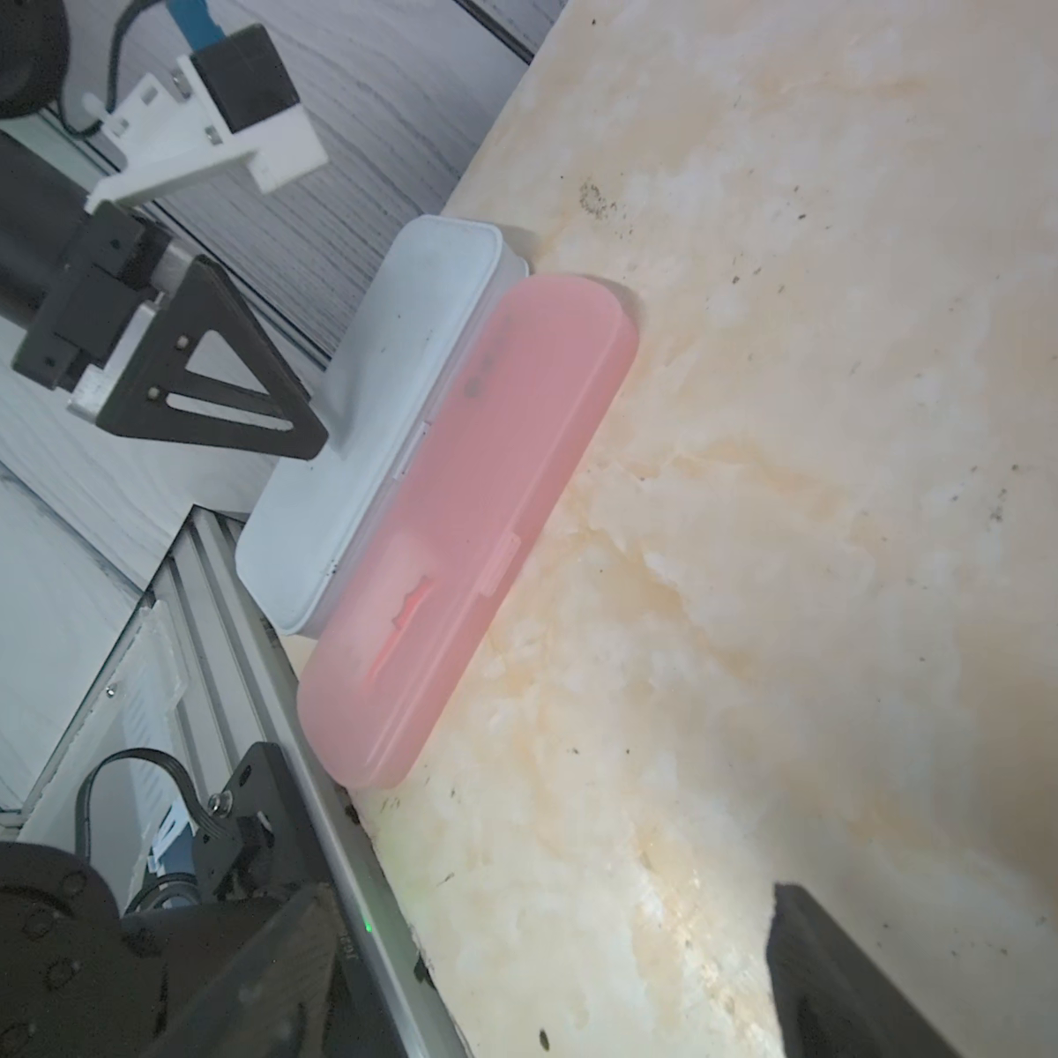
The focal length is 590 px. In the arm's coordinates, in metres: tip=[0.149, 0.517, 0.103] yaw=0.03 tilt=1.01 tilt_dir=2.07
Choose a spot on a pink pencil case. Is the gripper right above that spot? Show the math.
Pink pencil case: pixel (471, 513)
Where the gripper would land: (744, 859)
Error right in the picture ≈ -0.090 m
Error up in the picture ≈ 0.113 m
Picture right, in the arm's axes = (cos(yaw), sin(yaw)) = (cos(0.03), sin(0.03)) = (1.000, 0.030)
Picture up, in the arm's axes = (-sin(yaw), cos(yaw)) = (-0.030, 1.000)
Move = error right × picture right + error up × picture up = -0.090 × (1.000, 0.030) + 0.113 × (-0.030, 1.000) = (-0.093, 0.110) m
Target = tip + move = (0.149, 0.517) + (-0.093, 0.110) = (0.056, 0.627) m
Length of the move = √((-0.093)² + 0.110²) = 0.144 m
Lined up (within 0.02 m)? 0.144 ≥ 0.02, so no
